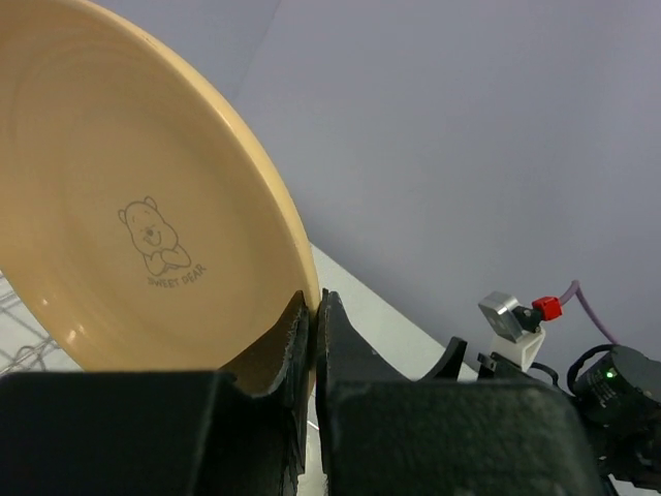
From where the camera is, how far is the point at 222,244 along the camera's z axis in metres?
0.161

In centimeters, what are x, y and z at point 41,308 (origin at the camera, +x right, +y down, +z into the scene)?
(-15.2, 3.0, 20.6)

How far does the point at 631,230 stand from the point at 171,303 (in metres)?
0.722

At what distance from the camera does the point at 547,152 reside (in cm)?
64.0

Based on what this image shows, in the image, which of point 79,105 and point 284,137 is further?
point 284,137

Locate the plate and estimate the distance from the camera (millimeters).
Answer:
[135,206], 170 millimeters

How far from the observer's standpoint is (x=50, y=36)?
138mm

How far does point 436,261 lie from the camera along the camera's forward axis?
30.52 inches

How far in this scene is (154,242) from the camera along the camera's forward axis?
0.577 feet

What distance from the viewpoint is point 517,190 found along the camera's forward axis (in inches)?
26.71

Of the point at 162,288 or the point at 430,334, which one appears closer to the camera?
the point at 162,288

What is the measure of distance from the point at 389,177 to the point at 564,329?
0.437 meters

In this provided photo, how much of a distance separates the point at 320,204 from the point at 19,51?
2.168 feet

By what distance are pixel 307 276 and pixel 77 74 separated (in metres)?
0.114

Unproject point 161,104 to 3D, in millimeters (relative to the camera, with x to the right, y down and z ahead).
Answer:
(-60, -50, 138)

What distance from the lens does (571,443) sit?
1.26 inches

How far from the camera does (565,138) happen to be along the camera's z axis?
0.624 metres

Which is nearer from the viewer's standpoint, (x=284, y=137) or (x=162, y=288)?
(x=162, y=288)
